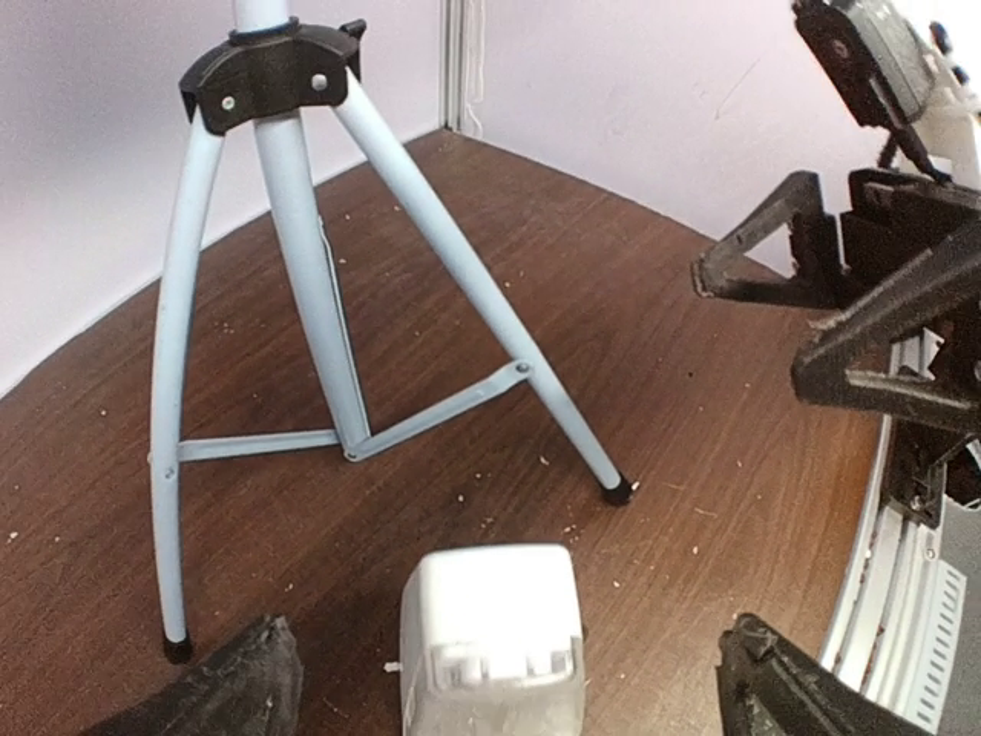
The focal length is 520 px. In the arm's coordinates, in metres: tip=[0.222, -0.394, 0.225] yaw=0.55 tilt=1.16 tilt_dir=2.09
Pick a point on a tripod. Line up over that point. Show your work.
Tripod: pixel (281, 65)
Going straight down, the gripper lands at: (504, 666)
Offset right in the image ≈ -0.077 m
Offset up in the image ≈ 0.144 m
Image right, in the arm's axes = (cos(yaw), sin(yaw)) = (cos(0.55), sin(0.55)) = (0.853, 0.523)
Image up, in the arm's axes = (-sin(yaw), cos(yaw)) = (-0.523, 0.853)
Move = offset right * image right + offset up * image up = -0.077 * (0.853, 0.523) + 0.144 * (-0.523, 0.853) = (-0.141, 0.083) m
Target = tip + move = (0.222, -0.394) + (-0.141, 0.083) = (0.081, -0.311) m
Distance to move = sqrt((-0.141)^2 + 0.083^2) = 0.164 m
Lined up to begin with (within 0.02 m)? 0.164 >= 0.02, so no
